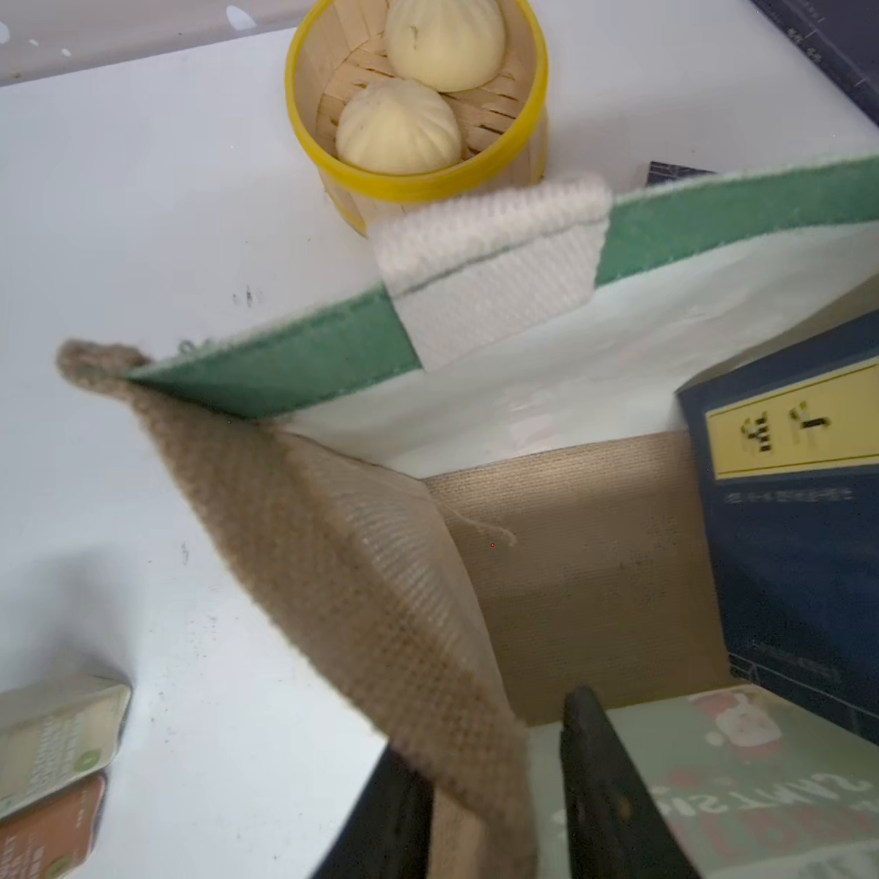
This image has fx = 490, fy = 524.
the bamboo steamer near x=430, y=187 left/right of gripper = left
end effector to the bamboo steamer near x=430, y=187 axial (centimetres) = 25
